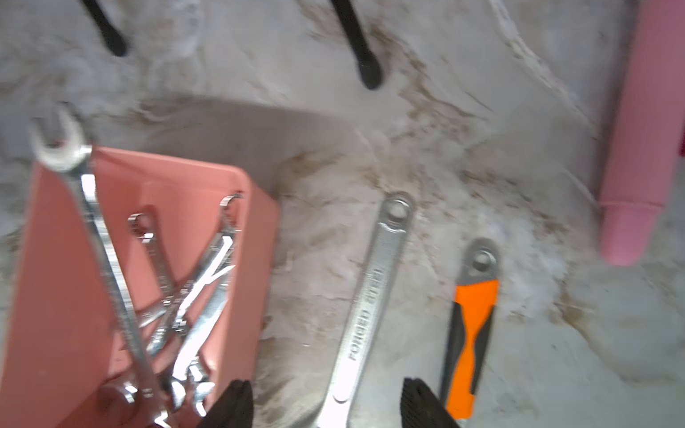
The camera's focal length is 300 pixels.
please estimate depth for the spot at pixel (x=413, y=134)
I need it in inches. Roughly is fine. Roughly 10 inches.
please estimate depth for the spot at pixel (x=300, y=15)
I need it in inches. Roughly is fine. Roughly 11 inches.
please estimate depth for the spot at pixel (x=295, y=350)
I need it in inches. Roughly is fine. Roughly 10 inches.
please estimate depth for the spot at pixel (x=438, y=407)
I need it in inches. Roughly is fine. Roughly 3 inches.
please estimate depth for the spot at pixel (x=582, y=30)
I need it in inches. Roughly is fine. Roughly 9 inches.
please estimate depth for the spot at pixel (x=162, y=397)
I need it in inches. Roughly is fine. Roughly 9 inches.
